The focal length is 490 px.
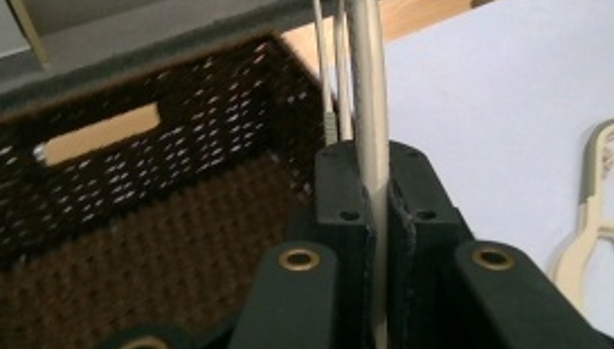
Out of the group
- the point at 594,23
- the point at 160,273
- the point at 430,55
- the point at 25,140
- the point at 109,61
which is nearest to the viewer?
the point at 25,140

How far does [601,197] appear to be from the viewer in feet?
1.343

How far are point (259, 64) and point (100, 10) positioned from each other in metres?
1.433

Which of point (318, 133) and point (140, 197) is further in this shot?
point (140, 197)

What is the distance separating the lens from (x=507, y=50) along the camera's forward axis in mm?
532

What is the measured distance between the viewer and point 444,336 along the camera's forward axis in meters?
0.081

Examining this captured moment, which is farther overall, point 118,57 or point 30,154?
point 118,57

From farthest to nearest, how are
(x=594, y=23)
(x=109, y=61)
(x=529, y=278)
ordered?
(x=109, y=61) > (x=594, y=23) > (x=529, y=278)

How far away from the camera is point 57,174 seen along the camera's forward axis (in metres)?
0.320

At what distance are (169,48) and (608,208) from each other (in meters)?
1.298

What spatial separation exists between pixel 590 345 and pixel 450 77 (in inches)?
18.69

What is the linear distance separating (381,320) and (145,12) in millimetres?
1650

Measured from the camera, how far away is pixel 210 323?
1.046 ft

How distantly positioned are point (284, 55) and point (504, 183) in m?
0.221

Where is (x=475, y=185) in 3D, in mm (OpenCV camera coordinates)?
(143, 9, 412)

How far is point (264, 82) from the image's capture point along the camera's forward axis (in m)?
0.365

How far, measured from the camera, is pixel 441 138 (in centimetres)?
44.3

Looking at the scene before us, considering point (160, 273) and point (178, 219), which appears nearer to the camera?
point (160, 273)

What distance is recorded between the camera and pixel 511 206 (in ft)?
1.311

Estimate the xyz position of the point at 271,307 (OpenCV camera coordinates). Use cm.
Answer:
(-0.5, 1.7, 6.3)

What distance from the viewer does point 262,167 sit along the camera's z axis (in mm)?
405

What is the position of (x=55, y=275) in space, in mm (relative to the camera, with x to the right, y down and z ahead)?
(-172, 69, 338)

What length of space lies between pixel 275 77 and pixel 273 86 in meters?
0.010
